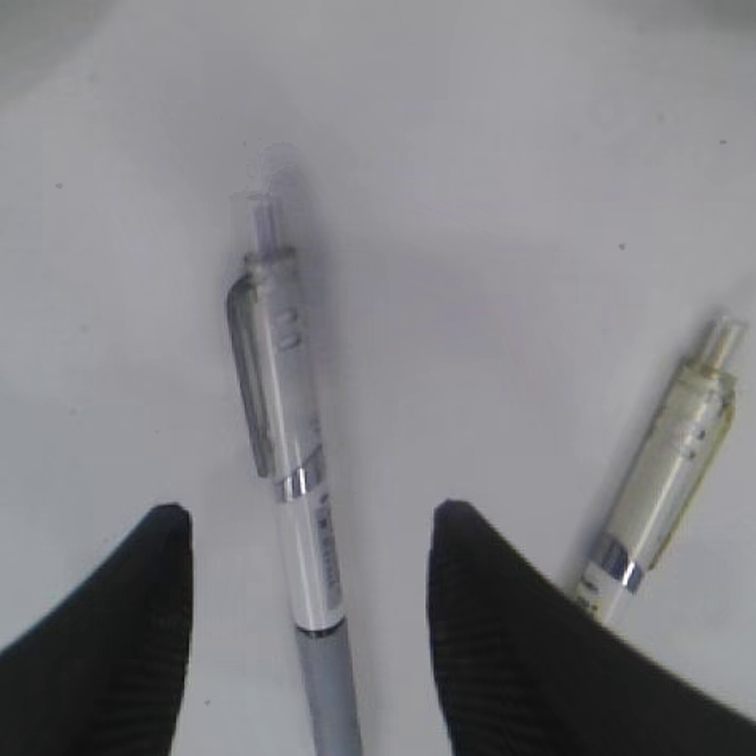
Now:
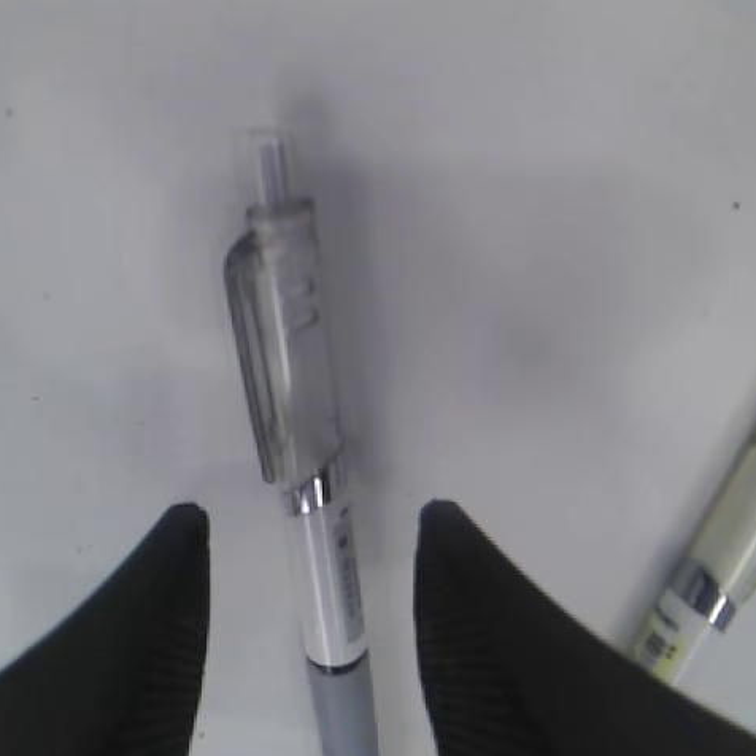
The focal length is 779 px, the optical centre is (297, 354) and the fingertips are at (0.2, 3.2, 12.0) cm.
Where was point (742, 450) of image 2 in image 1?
[642, 441]
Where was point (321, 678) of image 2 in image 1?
[306, 641]
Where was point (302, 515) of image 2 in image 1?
[289, 501]
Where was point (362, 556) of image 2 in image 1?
[340, 535]
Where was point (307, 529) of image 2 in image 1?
[293, 513]
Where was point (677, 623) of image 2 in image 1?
[597, 587]
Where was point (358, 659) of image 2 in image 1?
[337, 624]
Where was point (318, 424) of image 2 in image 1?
[302, 426]
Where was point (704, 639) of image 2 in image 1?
[619, 599]
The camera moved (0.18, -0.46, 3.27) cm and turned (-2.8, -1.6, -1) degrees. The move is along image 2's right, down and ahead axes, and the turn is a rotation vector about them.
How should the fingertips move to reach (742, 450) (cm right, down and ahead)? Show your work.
In image 1: (642, 441)
Lens distortion: small
Corrected for the turn = (642, 441) rotated by (2.8, 1.6, 1) degrees = (665, 410)
Parallax in x = 665 - 742 = -77 px
Pixels from centre = 665 - 297 = 368 px
Depth = (focal length * move right - pixels from centre * move ahead) / parallax = (779 * 0.18 - 368 * 3.27) / (-77) = (140.22 - 1203.36) / (-77) = -1063.14 / (-77) = 13.8 cm
Right of the camera = (x - centre x) * depth / focal length = (742 - 297) * 13.8 / 779 = 7.9 cm
Down from the camera = (y - centre y) * depth / focal length = (450 - 354) * 13.8 / 779 = 1.7 cm
Offset = (right, down, depth) - fingertips = (7.9, 1.7, 13.8) - (0.2, 3.2, 12.0) = (7.7, -1.5, 1.8) cm
Would the fingertips close on that exact spot? no
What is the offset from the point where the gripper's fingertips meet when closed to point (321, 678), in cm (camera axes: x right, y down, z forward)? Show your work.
In image 1: (306, 641)
Lens distortion: small
Corrected for the turn = (306, 641) rotated by (2.8, 1.6, 1) degrees = (323, 599)
Parallax in y = 599 - 678 = -79 px
Pixels from centre = 599 - 354 = 245 px
Depth = (focal length * move down - pixels from centre * move ahead) / parallax = (779 * (-0.46) - 245 * 3.27) / (-79) = (-358.34 - 801.15) / (-79) = -1159.49 / (-79) = 14.7 cm
Right of the camera = (x - centre x) * depth / focal length = (321 - 297) * 14.7 / 779 = 0.5 cm
Down from the camera = (y - centre y) * depth / focal length = (678 - 354) * 14.7 / 779 = 6.1 cm
Offset = (right, down, depth) - fingertips = (0.5, 6.1, 14.7) - (0.2, 3.2, 12.0) = (0.3, 2.9, 2.7) cm
Would the fingertips close on that exact spot? no
